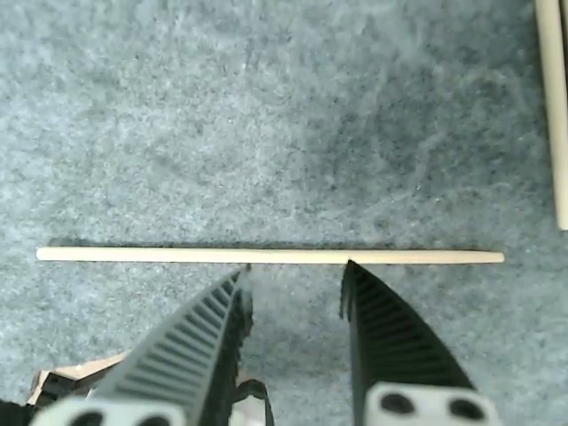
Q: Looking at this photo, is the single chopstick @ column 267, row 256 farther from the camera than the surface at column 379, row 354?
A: Yes.
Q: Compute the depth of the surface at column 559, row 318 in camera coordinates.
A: 191 millimeters.
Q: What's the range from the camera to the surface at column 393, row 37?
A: 129 millimeters.
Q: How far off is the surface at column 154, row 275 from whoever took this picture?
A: 180 millimeters.
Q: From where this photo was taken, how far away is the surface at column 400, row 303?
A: 107 millimeters.
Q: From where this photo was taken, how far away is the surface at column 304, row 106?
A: 141 millimeters.
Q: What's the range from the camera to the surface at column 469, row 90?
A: 138 millimeters.
